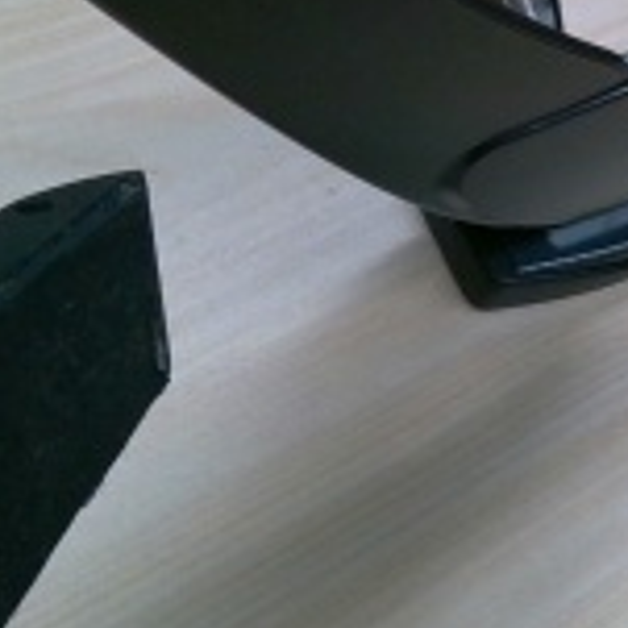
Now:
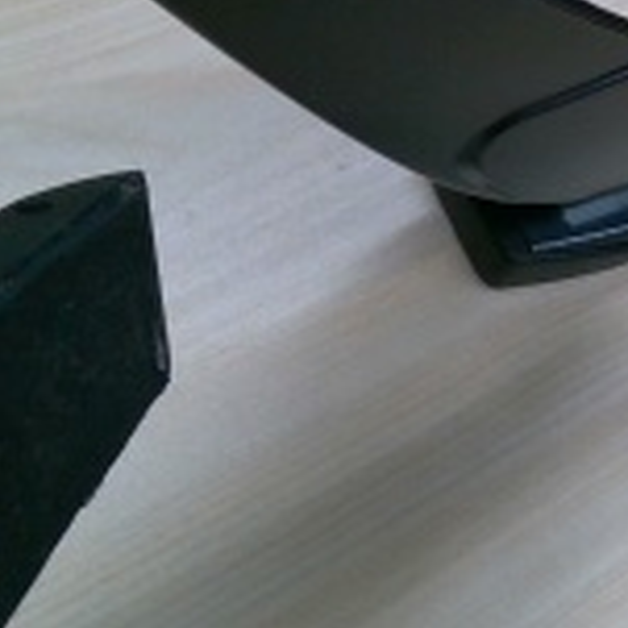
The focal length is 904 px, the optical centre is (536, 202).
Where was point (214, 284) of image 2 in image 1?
[204, 307]
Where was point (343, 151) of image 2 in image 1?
[332, 175]
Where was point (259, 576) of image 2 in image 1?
[246, 596]
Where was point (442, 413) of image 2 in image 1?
[429, 434]
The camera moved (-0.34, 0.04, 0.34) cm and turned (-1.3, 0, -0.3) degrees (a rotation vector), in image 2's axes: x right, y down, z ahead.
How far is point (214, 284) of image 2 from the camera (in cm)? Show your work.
Match in image 1: (204, 307)
Lens distortion: small
Without the rotation = (204, 307) rotated by (1.3, 0, 0.3) degrees = (204, 285)
Shift in x = 204 - 214 = -10 px
Pixels from centre = 204 - 536 = -332 px
Depth = (focal length × move right - pixels from centre × move ahead) / shift = (904 × (-0.34) - (-332) × 0.34) / (-10) = (-307.36 - (-112.88)) / (-10) = -194.48 / (-10) = 19.4 cm
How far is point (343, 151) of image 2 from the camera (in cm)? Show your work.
Match in image 1: (332, 175)
Lens distortion: small
Without the rotation = (332, 175) rotated by (1.3, 0, 0.3) degrees = (332, 153)
Shift in x = 332 - 343 = -11 px
Pixels from centre = 332 - 536 = -204 px
Depth = (focal length × move right - pixels from centre × move ahead) / shift = (904 × (-0.34) - (-204) × 0.34) / (-11) = (-307.36 - (-69.36)) / (-11) = -238 / (-11) = 21.6 cm
